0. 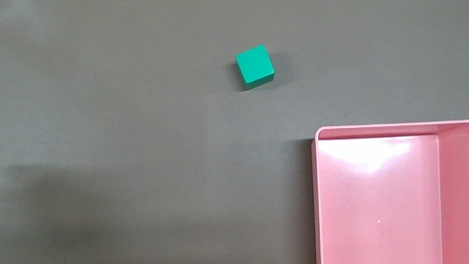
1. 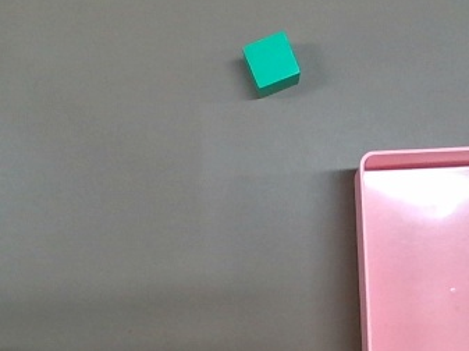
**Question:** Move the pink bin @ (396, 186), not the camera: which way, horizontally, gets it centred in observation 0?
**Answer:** left

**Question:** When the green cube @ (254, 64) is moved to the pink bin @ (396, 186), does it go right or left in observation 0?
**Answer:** right

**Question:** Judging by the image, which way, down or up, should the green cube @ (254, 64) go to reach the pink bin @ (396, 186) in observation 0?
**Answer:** down

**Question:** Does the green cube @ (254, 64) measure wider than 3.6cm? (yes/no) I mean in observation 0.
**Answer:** yes

